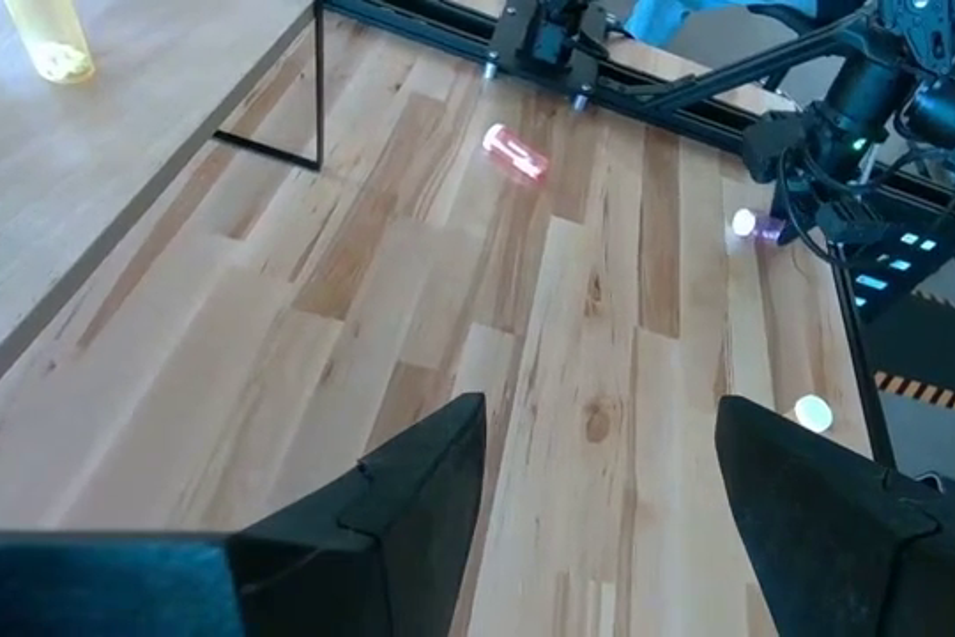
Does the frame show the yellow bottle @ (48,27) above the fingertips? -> yes
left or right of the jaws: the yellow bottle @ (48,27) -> left
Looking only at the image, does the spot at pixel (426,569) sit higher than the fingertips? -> no
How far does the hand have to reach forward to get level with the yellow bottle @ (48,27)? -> approximately 18.8 centimeters
